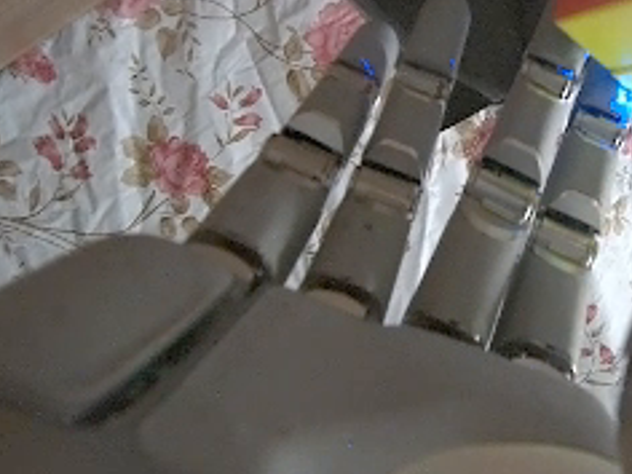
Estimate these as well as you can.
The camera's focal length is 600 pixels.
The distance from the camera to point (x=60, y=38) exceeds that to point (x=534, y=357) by 48.5 cm.
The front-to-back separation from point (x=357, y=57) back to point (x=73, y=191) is 48.6 cm.
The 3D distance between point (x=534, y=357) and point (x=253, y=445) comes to 7.2 cm.
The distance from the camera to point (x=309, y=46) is 58.7 cm.
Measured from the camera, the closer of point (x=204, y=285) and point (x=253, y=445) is point (x=253, y=445).
